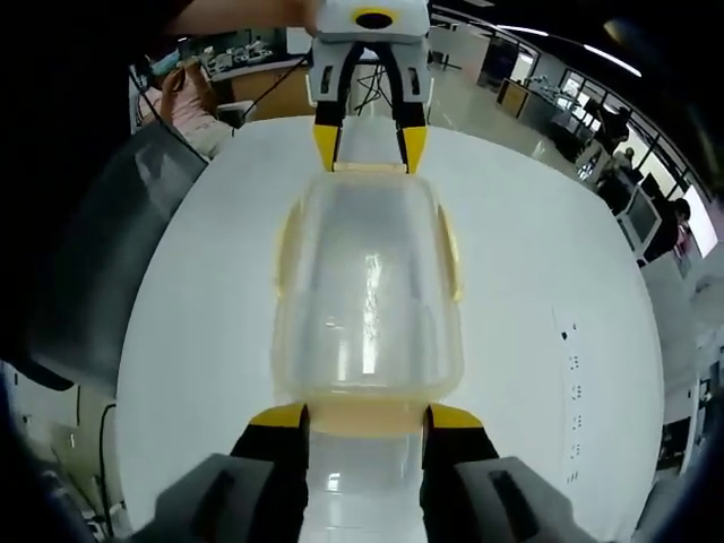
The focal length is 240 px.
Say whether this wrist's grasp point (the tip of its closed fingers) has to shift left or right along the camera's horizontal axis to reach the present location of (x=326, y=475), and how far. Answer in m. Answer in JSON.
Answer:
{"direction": "left", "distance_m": 0.045}

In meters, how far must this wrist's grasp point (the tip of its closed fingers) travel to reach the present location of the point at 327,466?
0.11

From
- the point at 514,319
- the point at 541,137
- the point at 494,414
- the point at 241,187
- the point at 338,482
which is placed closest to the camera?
the point at 338,482

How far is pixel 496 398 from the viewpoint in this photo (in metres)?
0.20

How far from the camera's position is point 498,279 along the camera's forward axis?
0.26 metres

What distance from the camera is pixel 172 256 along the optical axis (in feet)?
0.80

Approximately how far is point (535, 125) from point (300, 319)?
15.819ft

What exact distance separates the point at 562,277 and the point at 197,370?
1.650 feet

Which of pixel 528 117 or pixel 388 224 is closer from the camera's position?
pixel 388 224

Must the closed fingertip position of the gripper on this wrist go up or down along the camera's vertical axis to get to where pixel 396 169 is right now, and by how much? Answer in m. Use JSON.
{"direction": "up", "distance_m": 0.160}

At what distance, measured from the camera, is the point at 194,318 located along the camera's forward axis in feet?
0.70

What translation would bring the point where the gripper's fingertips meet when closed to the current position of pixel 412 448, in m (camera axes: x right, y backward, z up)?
(0.031, -0.049, -0.087)

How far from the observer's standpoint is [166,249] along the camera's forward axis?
249 millimetres

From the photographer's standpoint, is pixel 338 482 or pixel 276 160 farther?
pixel 276 160

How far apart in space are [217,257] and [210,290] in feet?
0.15

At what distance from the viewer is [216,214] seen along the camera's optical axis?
28.0 cm

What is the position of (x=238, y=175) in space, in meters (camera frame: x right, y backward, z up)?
(-0.209, -0.321, 0.188)

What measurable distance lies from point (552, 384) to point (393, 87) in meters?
0.35

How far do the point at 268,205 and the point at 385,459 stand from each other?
32.6 cm

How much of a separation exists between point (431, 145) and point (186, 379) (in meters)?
0.54

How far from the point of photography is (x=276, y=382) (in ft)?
0.64

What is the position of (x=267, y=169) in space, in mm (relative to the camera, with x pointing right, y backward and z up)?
(-158, -330, 197)

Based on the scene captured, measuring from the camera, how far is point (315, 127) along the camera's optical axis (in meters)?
0.16

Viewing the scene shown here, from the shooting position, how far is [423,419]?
0.332 feet

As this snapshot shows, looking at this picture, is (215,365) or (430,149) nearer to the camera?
(215,365)

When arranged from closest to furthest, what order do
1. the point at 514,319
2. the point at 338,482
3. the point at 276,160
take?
1. the point at 338,482
2. the point at 514,319
3. the point at 276,160

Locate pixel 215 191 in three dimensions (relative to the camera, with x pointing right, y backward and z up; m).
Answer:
(-0.238, -0.303, 0.157)
